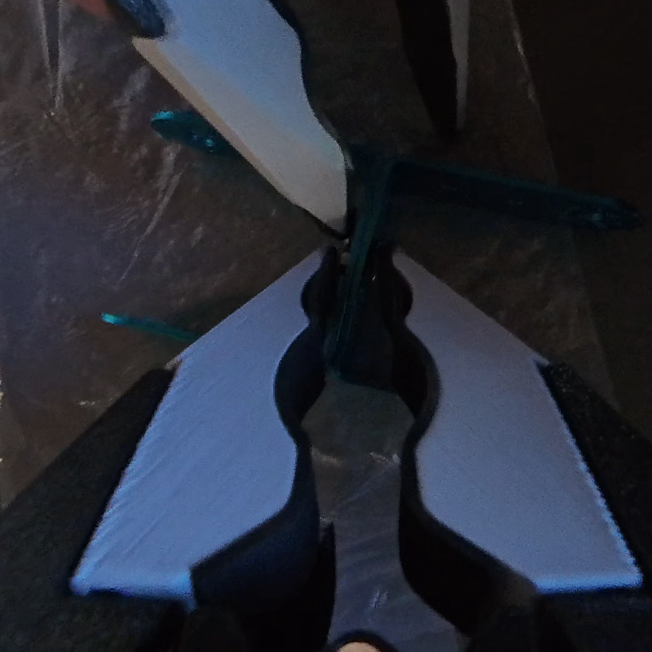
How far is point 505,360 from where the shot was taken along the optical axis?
0.310 feet

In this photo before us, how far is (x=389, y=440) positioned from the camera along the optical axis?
157mm

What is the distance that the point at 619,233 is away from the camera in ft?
0.489

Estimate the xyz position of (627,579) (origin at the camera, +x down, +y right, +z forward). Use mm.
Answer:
(28, 34, 62)

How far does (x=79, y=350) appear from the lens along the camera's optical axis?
17.4 cm

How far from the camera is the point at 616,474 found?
0.242 feet

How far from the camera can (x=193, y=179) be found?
0.559 feet

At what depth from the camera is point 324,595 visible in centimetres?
15.8

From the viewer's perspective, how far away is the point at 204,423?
0.086 metres

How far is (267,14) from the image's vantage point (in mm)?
101

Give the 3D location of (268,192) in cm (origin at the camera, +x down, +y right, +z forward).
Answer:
(-3.9, -1.6, 16.6)
